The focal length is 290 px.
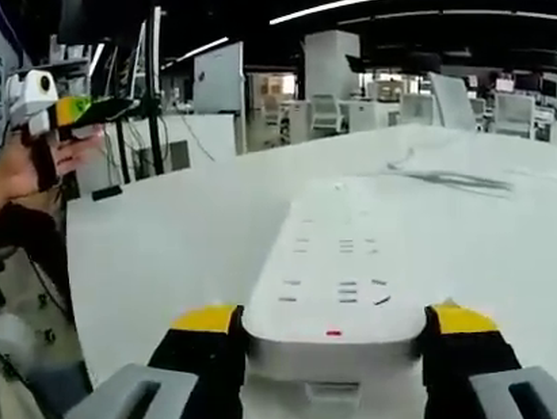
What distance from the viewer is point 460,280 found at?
0.16m

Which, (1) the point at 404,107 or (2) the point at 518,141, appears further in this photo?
(1) the point at 404,107

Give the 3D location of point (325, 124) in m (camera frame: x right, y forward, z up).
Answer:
(0.668, 3.962, 1.234)

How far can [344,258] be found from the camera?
13.1 cm

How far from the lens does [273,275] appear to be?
0.401 feet

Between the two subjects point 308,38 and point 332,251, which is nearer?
point 332,251

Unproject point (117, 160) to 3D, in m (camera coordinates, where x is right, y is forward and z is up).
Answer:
(-0.998, 1.529, 0.261)

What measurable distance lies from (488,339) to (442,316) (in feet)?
0.06

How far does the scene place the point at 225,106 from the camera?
2.45 metres

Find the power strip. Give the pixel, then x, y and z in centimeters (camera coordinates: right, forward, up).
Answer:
(335, 297), at (2.1, 10.4, -3.4)

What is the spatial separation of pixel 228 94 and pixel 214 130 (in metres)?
0.58

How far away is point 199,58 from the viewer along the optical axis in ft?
8.70

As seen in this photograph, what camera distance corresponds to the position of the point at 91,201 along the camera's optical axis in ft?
1.21

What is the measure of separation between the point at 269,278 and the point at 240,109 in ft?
7.78

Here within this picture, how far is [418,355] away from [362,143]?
0.64m

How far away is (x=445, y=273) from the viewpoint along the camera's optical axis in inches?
6.83

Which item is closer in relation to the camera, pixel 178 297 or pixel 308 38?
pixel 178 297

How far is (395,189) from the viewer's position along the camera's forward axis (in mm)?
349
